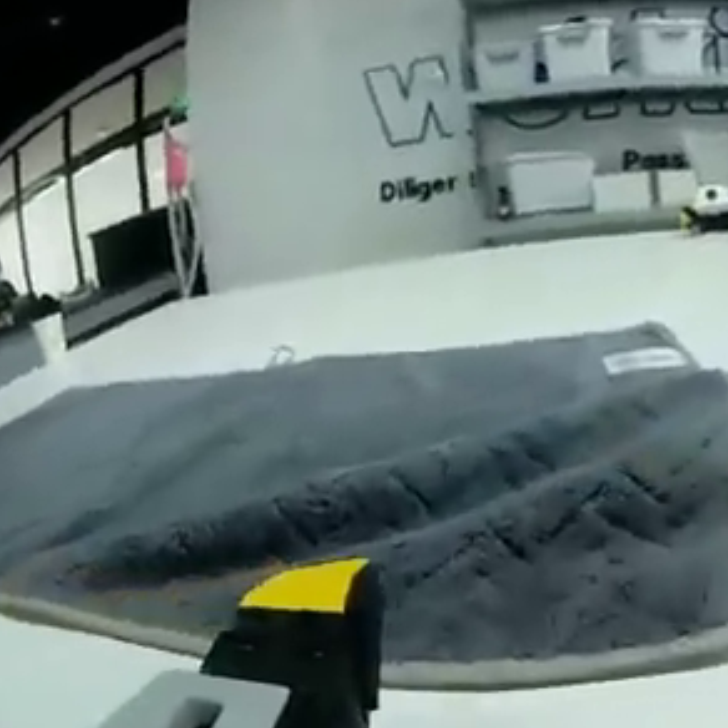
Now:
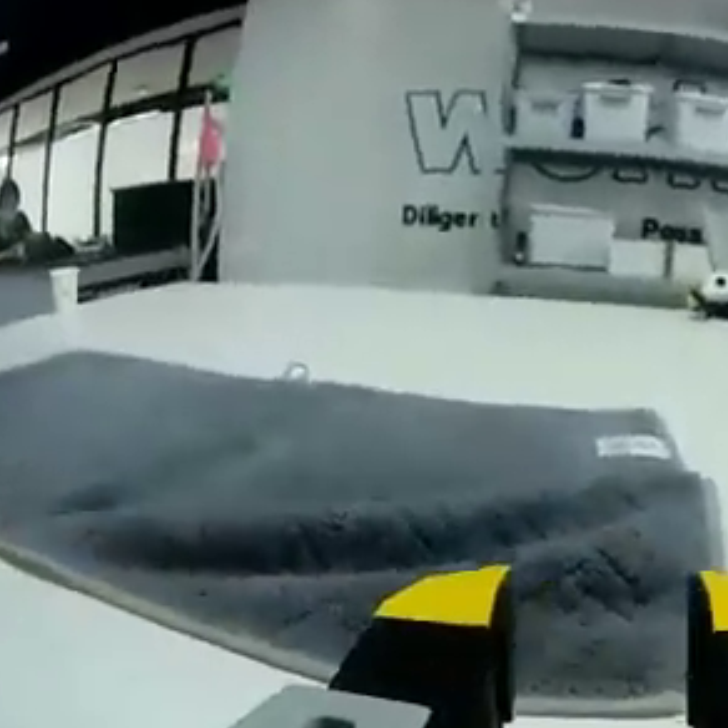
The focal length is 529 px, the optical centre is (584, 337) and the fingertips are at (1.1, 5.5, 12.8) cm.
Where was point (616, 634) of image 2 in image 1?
[654, 567]
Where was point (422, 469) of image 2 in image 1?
[418, 424]
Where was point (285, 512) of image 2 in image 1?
[270, 498]
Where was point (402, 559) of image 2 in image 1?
[397, 523]
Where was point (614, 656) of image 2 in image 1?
[654, 595]
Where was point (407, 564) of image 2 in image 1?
[406, 528]
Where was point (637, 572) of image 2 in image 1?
[667, 487]
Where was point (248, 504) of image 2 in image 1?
[233, 499]
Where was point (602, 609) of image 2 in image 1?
[632, 539]
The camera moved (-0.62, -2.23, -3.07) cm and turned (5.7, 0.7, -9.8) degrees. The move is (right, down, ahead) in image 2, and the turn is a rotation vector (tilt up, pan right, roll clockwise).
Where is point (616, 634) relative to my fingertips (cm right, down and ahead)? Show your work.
Same point in image 1: (654, 567)
Lens distortion: too large to triangulate
Estimated depth ≈ 18.4 cm
Right of the camera ≈ 1.2 cm
Down from the camera ≈ 11.7 cm
From the fingertips = (right, down, depth) - fingertips = (1.2, 11.7, 18.4) - (1.1, 5.5, 12.8) = (0.1, 6.2, 5.6) cm
Between the fingers? no
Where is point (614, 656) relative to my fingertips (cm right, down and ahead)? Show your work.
Same point in image 1: (654, 595)
Lens distortion: too large to triangulate
Estimated depth ≈ 17.3 cm
Right of the camera ≈ 1.1 cm
Down from the camera ≈ 12.0 cm
From the fingertips = (right, down, depth) - fingertips = (1.1, 12.0, 17.3) - (1.1, 5.5, 12.8) = (0.0, 6.5, 4.5) cm
Between the fingers? no
